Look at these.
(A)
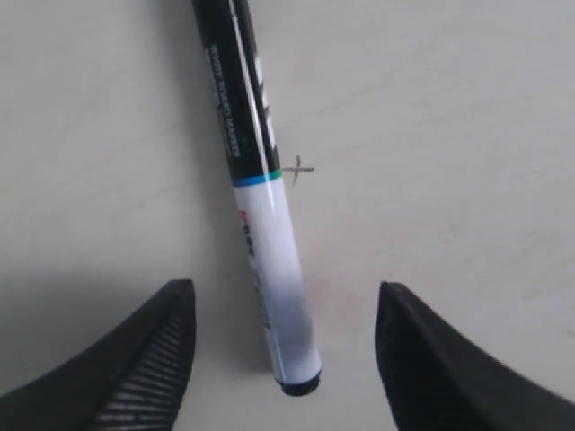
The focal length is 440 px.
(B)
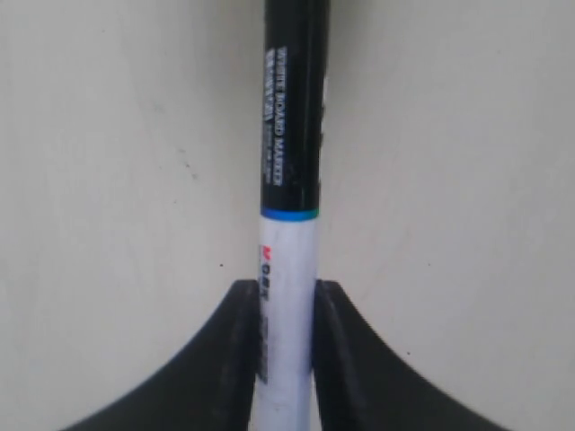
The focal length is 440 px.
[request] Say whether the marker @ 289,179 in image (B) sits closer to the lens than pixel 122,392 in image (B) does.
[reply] yes
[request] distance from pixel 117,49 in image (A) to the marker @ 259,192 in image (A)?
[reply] Best guess: 6.1cm.
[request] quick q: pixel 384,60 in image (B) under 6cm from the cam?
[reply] no
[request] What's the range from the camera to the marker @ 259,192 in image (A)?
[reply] About 12.5cm.
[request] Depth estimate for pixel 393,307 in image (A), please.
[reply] Estimated at 10.4cm.
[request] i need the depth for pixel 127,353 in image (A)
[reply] It's roughly 8.0cm from the lens.
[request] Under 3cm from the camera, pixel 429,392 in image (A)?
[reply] no
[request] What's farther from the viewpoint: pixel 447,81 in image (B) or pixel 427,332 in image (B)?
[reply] Pixel 427,332 in image (B) is more distant.
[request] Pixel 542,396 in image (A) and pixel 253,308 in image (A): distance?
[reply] It comes to 9.5cm.
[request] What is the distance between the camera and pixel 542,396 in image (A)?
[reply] It's 6.9cm away.
